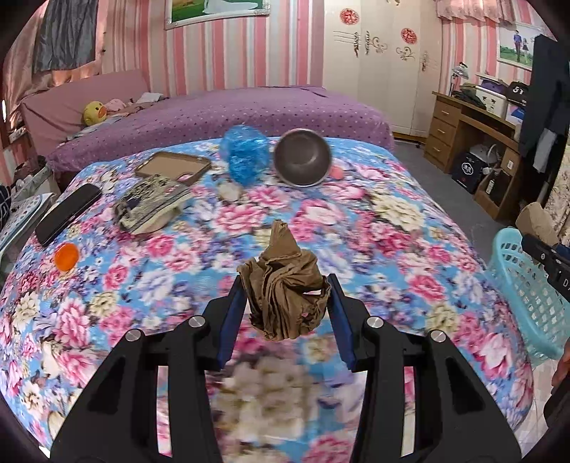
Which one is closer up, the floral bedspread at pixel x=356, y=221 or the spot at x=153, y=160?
Going with the floral bedspread at pixel x=356, y=221.
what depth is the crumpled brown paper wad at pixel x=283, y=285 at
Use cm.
Maybe 9.0 cm.
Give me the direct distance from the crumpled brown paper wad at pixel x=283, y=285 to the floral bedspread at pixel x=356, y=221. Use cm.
Around 16.9 cm, point to point.
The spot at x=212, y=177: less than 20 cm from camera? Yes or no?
no
